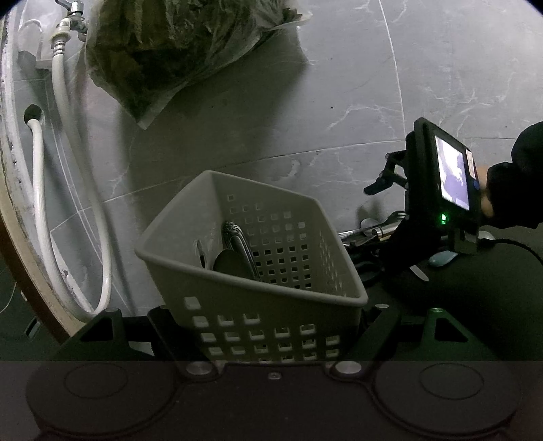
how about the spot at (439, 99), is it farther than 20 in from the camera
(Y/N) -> N
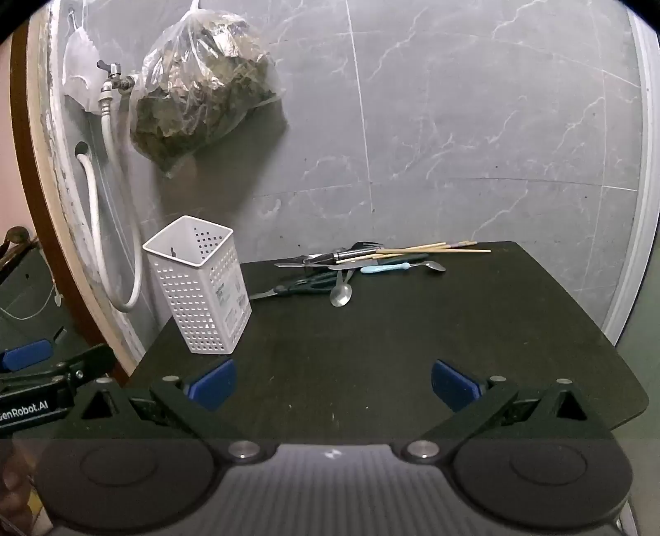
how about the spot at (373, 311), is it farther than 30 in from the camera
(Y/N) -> N
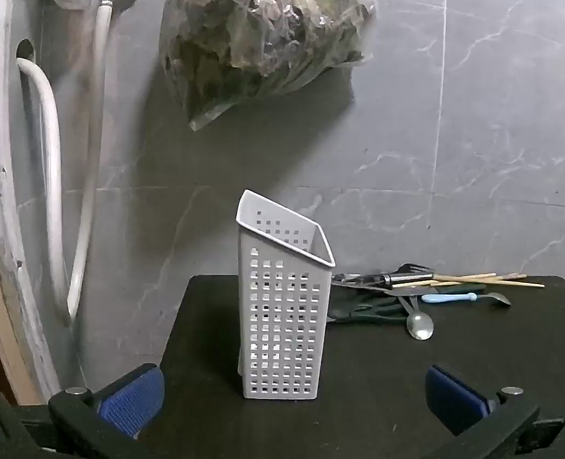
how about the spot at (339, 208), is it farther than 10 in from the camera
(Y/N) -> Y
